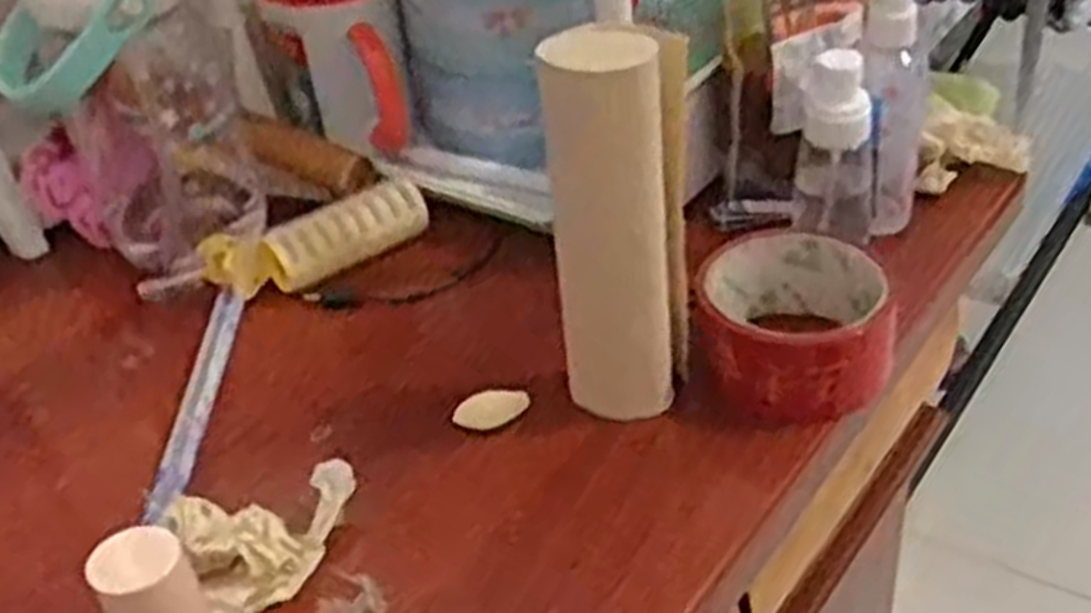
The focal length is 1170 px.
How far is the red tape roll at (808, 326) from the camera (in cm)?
53.7
